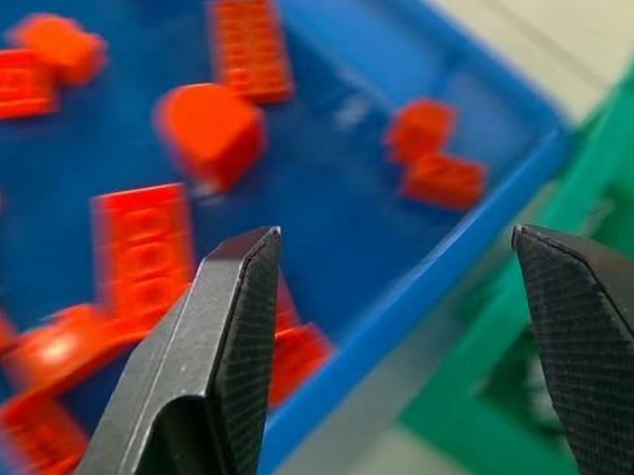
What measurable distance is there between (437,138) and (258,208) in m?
0.082

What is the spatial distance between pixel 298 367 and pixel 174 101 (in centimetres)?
11.9

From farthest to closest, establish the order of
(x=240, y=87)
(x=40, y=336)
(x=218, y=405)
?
(x=240, y=87) > (x=40, y=336) > (x=218, y=405)

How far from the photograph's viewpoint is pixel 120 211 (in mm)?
203

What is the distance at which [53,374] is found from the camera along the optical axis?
0.174 m

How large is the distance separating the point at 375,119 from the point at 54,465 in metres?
0.189

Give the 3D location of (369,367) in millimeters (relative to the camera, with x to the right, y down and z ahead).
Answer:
(16, 39, 154)

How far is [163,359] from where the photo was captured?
6.5cm

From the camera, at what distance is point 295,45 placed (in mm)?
257

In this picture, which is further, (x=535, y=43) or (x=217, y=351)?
(x=535, y=43)

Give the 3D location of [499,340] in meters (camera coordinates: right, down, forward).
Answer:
(0.054, 0.030, 0.151)

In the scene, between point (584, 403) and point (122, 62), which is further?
point (122, 62)

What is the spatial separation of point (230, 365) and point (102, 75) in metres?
0.222

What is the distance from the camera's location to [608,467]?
0.070 m

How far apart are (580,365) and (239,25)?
0.752 ft

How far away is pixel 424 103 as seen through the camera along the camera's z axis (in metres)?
0.219

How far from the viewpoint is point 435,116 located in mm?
216

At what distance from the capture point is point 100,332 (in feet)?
0.599

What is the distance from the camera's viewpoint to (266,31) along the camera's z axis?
25.1cm

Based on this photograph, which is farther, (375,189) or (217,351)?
(375,189)

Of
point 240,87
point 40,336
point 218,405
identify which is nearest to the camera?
point 218,405

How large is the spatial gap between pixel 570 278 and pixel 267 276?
4.9 cm

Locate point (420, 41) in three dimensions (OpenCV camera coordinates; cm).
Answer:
(5.2, -9.8, 25.0)
